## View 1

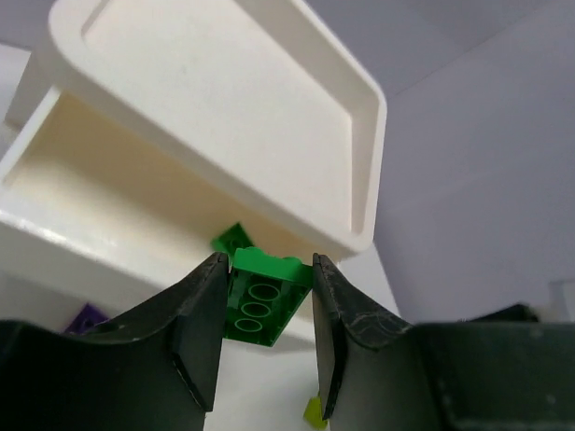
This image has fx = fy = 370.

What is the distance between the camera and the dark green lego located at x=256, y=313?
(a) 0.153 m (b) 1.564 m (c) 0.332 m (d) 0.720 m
(a)
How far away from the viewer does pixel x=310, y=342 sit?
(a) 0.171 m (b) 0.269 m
(b)
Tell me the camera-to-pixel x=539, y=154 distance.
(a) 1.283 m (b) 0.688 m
(b)
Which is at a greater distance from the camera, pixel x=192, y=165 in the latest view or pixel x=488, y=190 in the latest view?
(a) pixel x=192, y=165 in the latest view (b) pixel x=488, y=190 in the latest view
(b)
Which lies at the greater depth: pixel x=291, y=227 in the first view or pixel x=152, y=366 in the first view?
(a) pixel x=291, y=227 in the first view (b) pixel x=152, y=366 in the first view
(a)
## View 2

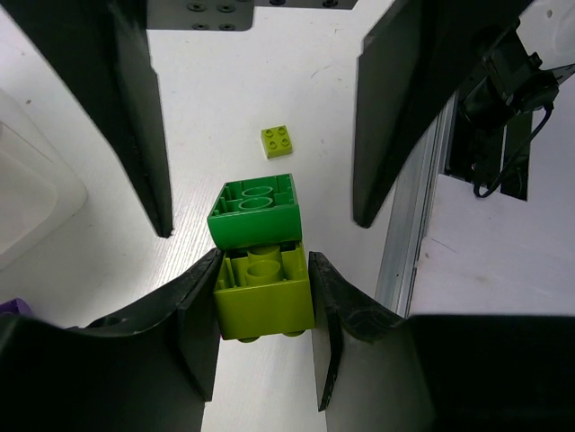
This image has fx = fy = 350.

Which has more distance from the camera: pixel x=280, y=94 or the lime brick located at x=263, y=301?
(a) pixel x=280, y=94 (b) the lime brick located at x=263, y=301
(a)
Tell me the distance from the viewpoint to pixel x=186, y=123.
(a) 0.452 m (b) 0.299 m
(a)
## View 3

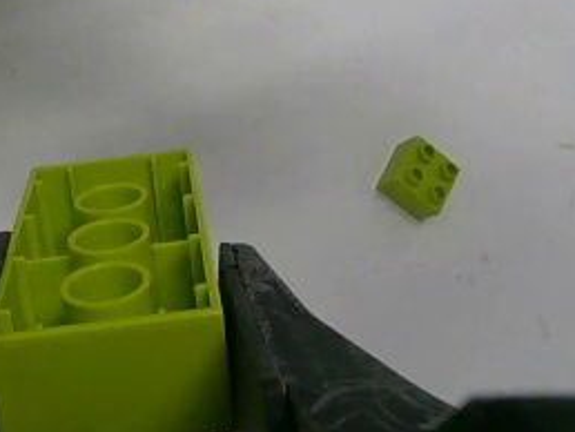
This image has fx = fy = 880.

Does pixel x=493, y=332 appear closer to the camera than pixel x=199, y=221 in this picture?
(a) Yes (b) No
(b)
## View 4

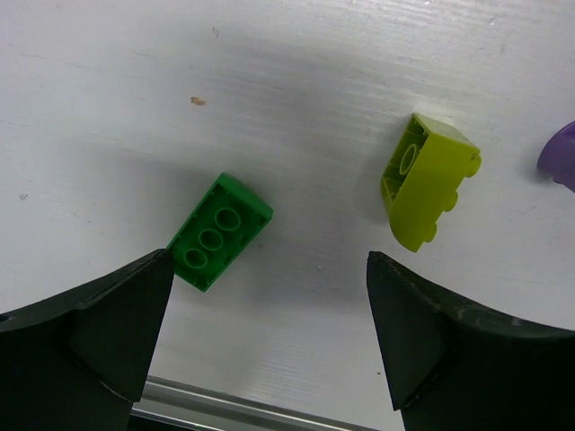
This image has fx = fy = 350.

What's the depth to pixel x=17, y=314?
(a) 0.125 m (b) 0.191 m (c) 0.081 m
(c)
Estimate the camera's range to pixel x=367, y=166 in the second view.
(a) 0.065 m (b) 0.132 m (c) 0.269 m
(b)
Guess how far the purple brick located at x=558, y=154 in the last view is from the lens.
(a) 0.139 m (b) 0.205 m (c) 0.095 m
(a)
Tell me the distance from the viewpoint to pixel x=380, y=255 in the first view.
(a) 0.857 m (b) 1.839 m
(a)
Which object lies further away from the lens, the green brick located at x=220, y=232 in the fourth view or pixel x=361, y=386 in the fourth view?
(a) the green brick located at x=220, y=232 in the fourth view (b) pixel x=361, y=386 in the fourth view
(b)
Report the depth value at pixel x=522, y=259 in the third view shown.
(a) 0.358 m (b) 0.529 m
(b)
